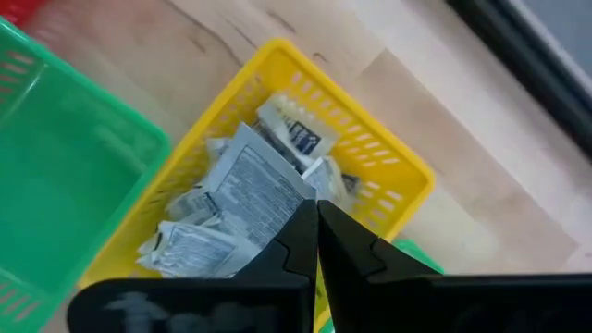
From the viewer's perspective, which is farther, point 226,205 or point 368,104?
point 368,104

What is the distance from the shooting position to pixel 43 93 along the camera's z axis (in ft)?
0.595

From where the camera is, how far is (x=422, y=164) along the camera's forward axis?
0.517 ft

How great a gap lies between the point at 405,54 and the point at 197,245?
0.184 m

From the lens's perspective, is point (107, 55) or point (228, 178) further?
point (107, 55)

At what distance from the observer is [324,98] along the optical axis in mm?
160

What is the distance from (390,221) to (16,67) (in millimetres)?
224

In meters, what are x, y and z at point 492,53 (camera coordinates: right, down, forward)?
(0.145, -0.082, 0.218)

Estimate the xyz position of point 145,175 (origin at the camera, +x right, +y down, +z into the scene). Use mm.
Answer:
(-69, 5, 138)

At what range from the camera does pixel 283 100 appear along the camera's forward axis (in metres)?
0.181

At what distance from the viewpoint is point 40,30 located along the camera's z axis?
0.600ft

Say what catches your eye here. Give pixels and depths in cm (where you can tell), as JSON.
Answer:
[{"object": "yellow bin", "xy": [393, 166], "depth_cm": 17.4}, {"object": "silvery packet", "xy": [259, 189]}]

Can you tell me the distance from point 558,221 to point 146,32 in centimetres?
33.2

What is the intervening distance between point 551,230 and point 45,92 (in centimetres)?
37.2

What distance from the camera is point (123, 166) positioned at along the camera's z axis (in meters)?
0.191

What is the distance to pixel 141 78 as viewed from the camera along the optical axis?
191 mm

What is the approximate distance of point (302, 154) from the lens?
0.173m
